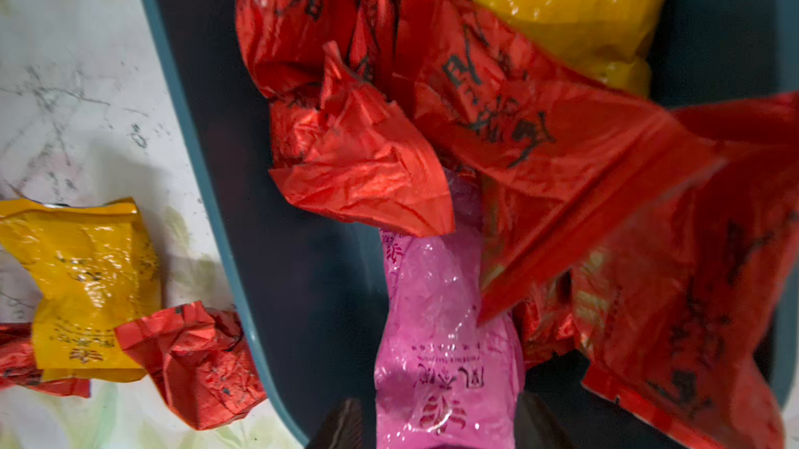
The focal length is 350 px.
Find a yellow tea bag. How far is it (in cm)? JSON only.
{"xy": [87, 255], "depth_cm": 17.8}
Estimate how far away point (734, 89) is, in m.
0.089
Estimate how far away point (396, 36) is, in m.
0.113
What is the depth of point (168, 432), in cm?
24.8
